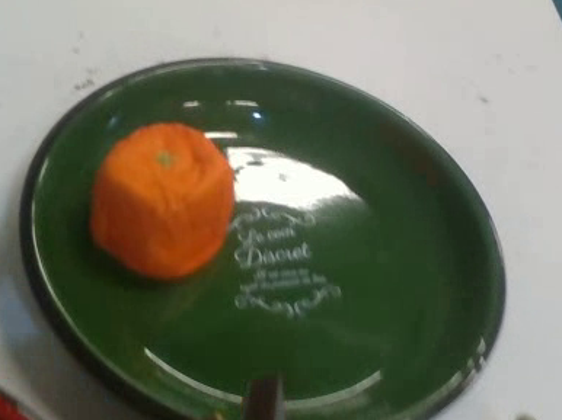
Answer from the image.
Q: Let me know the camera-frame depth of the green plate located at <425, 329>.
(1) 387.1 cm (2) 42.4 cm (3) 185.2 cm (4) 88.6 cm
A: 2
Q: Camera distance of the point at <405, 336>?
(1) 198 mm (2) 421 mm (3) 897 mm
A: 2
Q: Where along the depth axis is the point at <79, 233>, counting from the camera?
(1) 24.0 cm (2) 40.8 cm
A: 2
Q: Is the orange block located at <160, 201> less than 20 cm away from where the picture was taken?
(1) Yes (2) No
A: 2
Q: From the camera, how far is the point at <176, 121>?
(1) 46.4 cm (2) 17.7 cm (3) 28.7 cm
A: 1
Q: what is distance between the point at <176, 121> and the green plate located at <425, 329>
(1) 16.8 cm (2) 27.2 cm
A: 1
